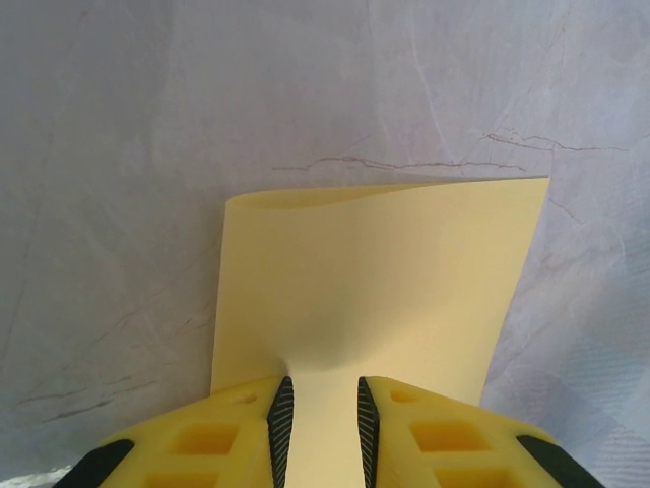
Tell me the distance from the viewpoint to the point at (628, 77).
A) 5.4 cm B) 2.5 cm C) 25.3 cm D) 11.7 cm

D

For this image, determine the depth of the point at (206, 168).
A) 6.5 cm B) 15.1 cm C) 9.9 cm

A

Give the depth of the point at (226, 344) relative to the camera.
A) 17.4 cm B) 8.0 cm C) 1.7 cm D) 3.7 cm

B

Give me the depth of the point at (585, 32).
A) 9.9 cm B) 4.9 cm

A

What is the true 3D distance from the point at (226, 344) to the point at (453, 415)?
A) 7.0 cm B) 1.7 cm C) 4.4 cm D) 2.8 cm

C

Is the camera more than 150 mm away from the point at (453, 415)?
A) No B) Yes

A

